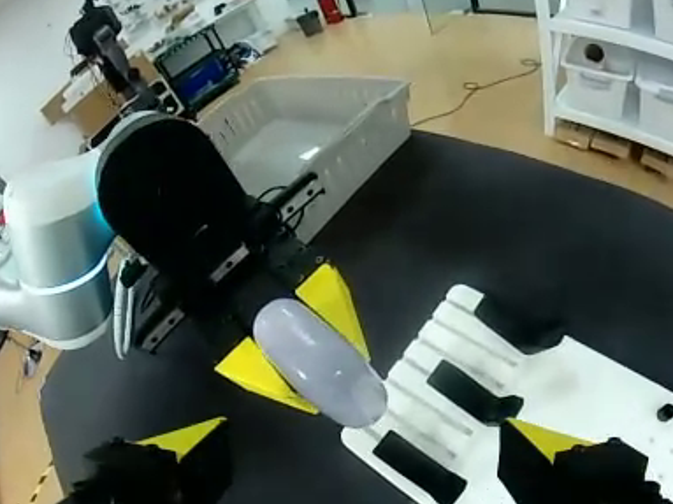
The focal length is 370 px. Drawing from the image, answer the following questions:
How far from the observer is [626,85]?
98.9 centimetres

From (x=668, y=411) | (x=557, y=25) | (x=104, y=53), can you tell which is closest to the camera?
(x=668, y=411)

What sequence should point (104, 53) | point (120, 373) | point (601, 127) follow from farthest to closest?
point (104, 53), point (601, 127), point (120, 373)

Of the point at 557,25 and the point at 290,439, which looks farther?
the point at 557,25

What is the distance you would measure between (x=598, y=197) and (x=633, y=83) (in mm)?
1254

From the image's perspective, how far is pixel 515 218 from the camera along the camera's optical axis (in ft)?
1.043

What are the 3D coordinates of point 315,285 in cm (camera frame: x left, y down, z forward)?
(0.9, 1.4, 15.6)

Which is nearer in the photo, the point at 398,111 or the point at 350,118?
the point at 398,111

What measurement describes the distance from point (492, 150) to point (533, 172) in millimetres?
61

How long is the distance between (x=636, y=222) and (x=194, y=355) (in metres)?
0.462

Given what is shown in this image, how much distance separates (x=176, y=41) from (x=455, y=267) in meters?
4.076

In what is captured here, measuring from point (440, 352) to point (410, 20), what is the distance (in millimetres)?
3589

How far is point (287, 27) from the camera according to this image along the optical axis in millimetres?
4028

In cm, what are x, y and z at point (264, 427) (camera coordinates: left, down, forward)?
(6.3, 14.4, 28.2)

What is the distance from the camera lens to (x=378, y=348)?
290 millimetres

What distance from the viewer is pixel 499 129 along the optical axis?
1.576 metres

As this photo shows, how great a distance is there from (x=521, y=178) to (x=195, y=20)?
4250mm

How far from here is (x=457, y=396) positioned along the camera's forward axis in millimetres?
214

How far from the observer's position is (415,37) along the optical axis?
2.627 m

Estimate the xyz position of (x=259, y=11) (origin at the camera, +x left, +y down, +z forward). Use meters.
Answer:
(0.986, -2.868, 3.674)

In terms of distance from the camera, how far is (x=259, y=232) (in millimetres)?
189

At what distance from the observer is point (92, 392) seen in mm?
398
